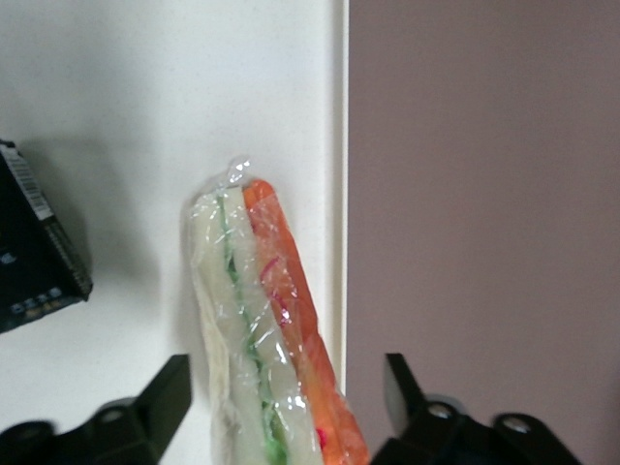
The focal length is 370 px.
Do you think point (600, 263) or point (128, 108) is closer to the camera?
point (128, 108)

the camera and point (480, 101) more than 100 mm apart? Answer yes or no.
yes

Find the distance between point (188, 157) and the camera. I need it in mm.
193 mm

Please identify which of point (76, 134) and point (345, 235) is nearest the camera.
point (76, 134)

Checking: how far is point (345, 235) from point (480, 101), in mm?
138 mm

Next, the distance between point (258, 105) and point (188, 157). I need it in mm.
47 mm

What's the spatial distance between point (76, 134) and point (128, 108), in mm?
27 mm

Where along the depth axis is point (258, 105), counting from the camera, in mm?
202 mm

